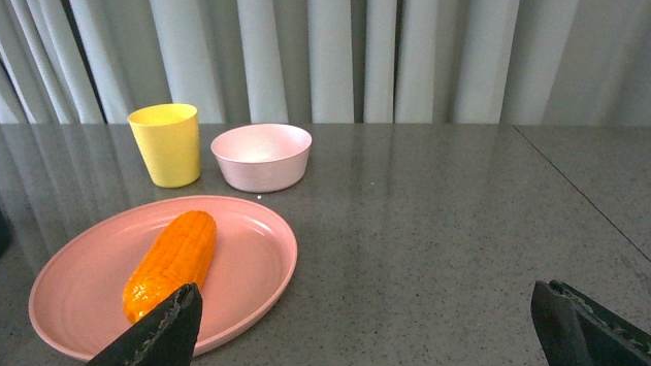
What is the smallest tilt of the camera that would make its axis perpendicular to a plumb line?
27°.
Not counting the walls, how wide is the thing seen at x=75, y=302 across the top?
0.194 m.
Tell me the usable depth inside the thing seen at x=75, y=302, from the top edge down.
0.022 m.
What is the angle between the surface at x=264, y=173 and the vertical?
18°.
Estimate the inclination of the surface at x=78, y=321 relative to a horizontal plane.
15°.
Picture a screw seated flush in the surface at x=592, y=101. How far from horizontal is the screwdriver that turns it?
4°.
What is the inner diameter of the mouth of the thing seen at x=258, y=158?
0.118 m.
